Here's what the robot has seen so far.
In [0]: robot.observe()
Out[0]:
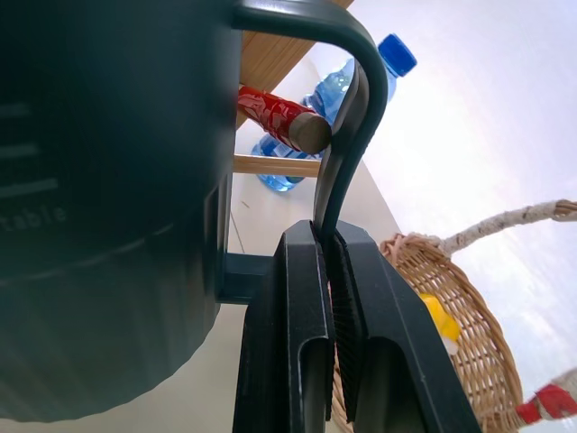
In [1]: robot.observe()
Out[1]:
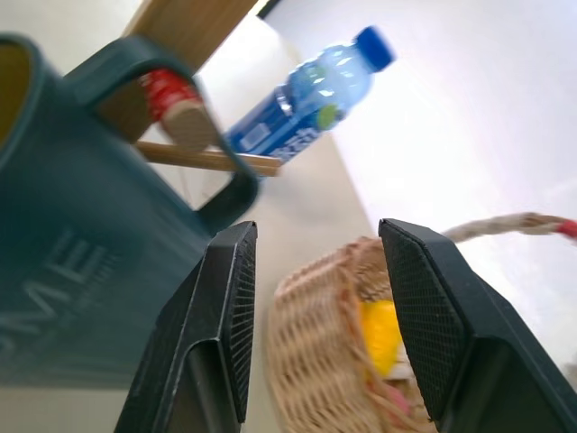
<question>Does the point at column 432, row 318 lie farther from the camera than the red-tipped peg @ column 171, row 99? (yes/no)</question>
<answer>No</answer>
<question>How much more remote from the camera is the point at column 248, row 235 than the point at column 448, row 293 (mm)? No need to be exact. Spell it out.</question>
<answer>Thirty millimetres</answer>
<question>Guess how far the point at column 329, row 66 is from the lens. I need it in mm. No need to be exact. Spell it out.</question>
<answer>Three hundred thirteen millimetres</answer>
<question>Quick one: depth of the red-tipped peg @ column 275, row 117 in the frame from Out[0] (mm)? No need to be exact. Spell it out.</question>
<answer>Eighty-seven millimetres</answer>
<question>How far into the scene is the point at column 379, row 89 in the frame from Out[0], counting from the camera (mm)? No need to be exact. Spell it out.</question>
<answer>Sixty-three millimetres</answer>
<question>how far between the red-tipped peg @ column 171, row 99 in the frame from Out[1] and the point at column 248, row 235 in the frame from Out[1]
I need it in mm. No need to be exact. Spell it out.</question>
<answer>Forty-two millimetres</answer>
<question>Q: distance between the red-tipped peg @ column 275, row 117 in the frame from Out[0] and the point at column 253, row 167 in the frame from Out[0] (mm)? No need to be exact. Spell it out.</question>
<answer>Eighty-five millimetres</answer>
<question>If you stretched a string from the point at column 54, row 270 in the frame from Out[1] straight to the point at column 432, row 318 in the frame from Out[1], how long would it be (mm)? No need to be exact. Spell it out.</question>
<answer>Ninety millimetres</answer>
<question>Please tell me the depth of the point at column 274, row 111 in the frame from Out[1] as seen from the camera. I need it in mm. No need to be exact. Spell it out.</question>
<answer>Three hundred thirty-three millimetres</answer>
